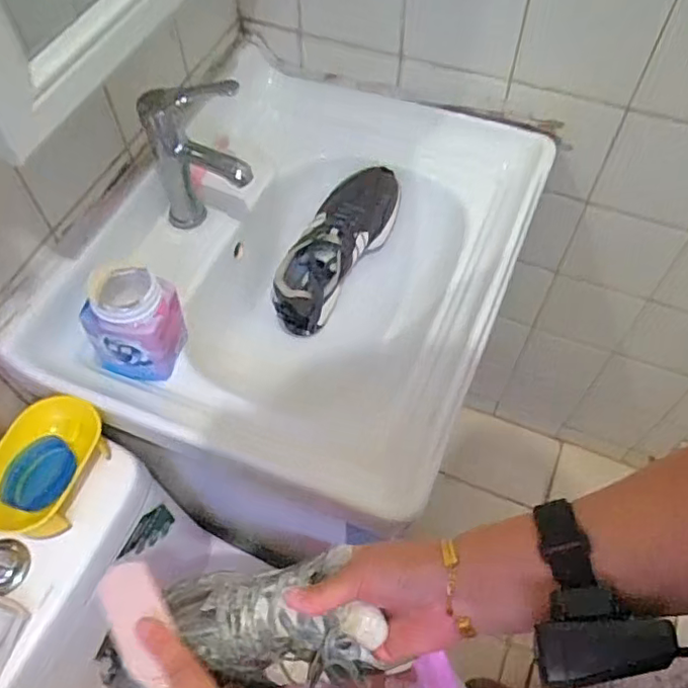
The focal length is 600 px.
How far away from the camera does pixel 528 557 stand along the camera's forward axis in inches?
13.98

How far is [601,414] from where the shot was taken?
1357 millimetres

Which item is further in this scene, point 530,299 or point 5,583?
point 530,299

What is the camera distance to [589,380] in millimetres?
1281

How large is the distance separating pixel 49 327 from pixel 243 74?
21.54 inches

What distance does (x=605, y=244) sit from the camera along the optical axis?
996 millimetres

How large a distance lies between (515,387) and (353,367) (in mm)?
666

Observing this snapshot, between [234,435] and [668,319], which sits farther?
[668,319]

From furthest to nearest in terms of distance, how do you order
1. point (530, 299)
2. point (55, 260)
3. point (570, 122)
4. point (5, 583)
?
point (530, 299) → point (570, 122) → point (55, 260) → point (5, 583)

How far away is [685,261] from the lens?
3.184ft

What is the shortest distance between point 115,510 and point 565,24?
0.79m

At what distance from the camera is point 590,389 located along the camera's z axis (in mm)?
1309

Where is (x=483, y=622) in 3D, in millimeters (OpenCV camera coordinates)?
(87, 175, 362)

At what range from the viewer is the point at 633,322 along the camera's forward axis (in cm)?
110.6

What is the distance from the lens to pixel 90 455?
0.63m

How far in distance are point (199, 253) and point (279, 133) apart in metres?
0.29

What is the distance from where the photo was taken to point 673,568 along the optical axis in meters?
0.32

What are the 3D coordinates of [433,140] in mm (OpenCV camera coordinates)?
(139, -315, 983)

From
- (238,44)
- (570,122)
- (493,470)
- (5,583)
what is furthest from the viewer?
(493,470)

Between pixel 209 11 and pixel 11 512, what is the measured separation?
2.651ft

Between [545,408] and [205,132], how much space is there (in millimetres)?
979

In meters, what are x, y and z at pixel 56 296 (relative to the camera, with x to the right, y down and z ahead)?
(-0.335, -0.052, 0.698)

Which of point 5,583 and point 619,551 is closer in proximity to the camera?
point 619,551
